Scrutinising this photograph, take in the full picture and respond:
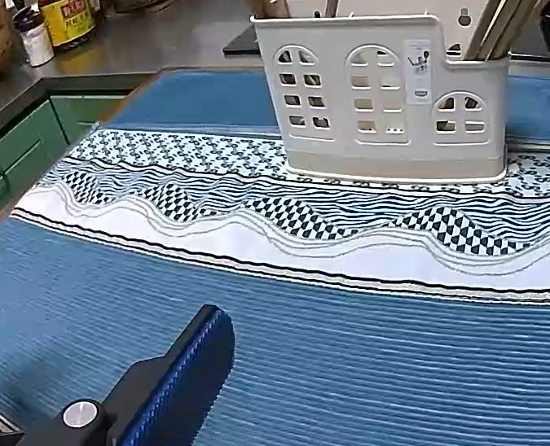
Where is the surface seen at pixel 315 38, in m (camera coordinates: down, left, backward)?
(-0.132, -0.026, -0.346)

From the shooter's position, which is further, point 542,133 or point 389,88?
point 542,133

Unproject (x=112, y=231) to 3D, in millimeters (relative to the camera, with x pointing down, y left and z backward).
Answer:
(10, 152, -448)

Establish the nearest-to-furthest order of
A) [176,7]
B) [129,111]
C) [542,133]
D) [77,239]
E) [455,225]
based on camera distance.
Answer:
[455,225], [542,133], [77,239], [129,111], [176,7]

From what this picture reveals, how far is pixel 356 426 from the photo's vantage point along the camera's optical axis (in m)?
0.26

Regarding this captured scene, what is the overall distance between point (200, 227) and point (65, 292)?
0.13 metres

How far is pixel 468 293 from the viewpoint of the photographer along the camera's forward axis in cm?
30.3

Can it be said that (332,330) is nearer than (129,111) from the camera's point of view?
Yes

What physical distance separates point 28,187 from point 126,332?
303 millimetres

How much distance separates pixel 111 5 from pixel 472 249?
1.19 meters

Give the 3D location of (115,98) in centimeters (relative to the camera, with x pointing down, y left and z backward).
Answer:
(-21.8, 30.7, -88.4)

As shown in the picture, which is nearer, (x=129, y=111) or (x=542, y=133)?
(x=542, y=133)

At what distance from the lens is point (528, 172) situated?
0.38 metres

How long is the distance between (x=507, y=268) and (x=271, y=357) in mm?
165

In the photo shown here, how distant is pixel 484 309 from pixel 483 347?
0.095 ft

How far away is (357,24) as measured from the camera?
1.061 feet

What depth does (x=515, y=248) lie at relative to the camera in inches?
12.49

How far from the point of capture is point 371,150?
396 mm

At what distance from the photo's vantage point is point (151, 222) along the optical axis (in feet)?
1.44

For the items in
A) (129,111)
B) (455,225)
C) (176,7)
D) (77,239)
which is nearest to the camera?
(455,225)

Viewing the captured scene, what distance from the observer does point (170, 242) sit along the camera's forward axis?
41.5cm

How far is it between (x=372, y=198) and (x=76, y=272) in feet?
0.87

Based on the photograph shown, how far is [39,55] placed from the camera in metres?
1.01
